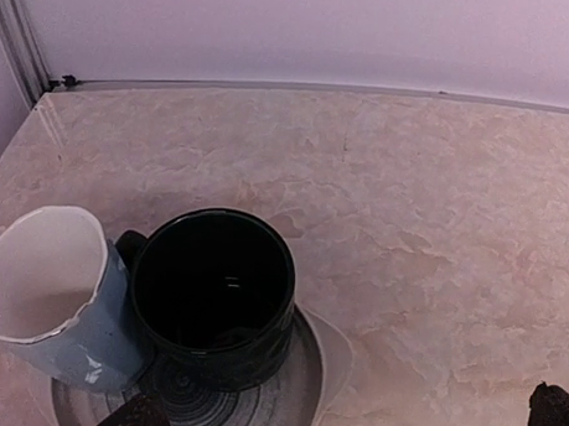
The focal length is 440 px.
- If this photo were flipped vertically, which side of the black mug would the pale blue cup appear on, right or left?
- left
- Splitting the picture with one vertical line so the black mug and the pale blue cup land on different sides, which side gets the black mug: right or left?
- right
